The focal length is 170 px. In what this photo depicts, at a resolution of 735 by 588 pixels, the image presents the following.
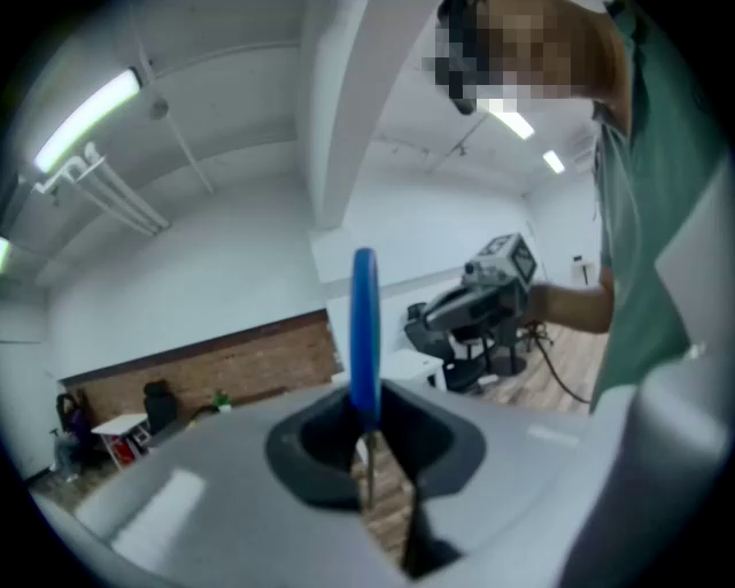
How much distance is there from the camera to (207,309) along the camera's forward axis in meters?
1.276

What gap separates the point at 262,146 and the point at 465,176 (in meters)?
3.435

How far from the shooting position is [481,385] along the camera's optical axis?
1.635 meters

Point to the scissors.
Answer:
[364,333]

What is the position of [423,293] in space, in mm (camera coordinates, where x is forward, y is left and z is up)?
(2013, -652, 7)

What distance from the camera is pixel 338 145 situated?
69.8 cm

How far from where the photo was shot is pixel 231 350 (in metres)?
1.401

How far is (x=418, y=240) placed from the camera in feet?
6.836

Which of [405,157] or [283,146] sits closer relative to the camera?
[283,146]

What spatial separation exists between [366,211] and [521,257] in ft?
6.388

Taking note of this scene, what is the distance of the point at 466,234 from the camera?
2.413m

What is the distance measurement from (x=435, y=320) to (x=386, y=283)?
1643 mm

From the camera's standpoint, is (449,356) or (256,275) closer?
(256,275)

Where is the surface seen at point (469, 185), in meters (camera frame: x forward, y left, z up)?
(2.722, -1.921, 2.078)

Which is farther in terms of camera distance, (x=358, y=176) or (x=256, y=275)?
(x=358, y=176)

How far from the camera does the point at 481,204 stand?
8.982 ft

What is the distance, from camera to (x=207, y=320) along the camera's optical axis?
1.262 m

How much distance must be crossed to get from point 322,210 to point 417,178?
187.5cm
